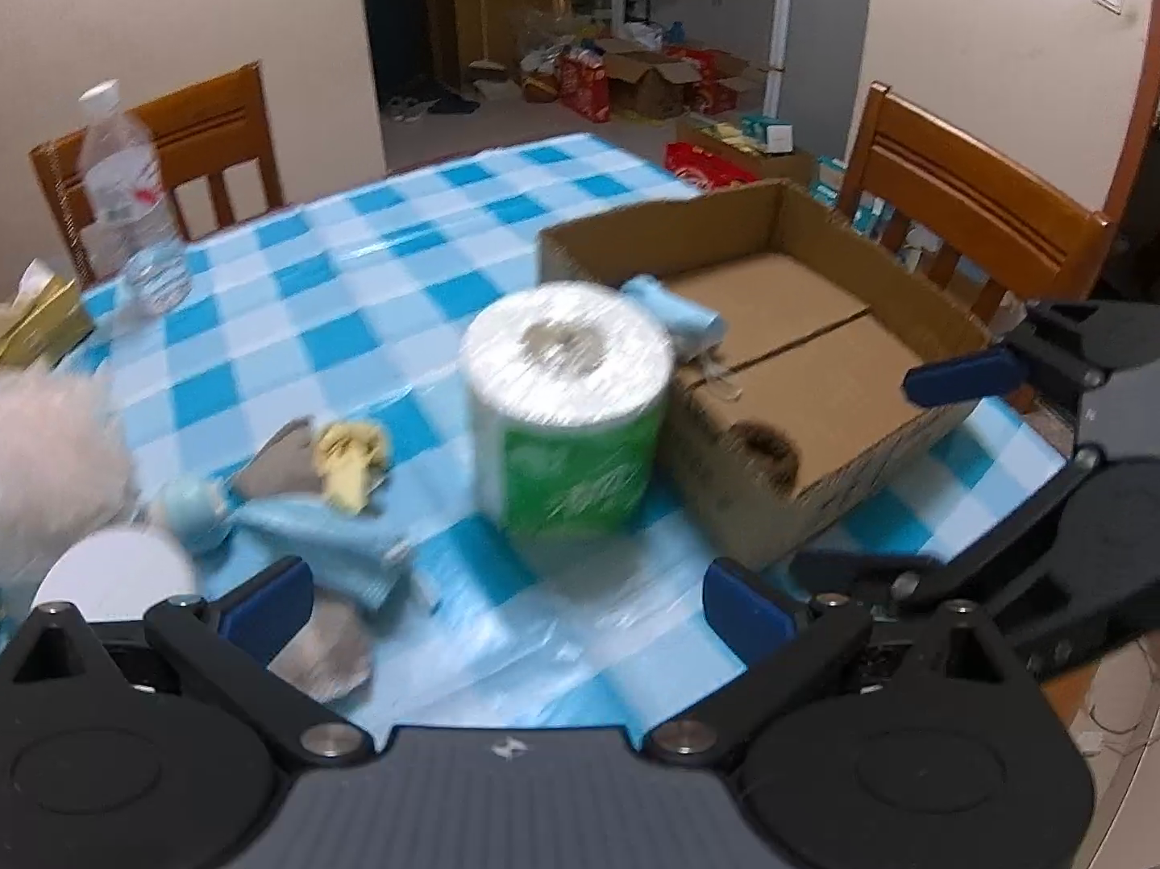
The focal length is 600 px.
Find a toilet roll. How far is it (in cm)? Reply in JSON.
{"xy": [566, 368], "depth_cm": 27.0}
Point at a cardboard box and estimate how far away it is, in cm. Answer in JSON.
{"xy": [826, 320], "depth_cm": 42.2}
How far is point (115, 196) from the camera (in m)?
0.403
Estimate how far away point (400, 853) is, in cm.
4.4
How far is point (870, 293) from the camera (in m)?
0.423
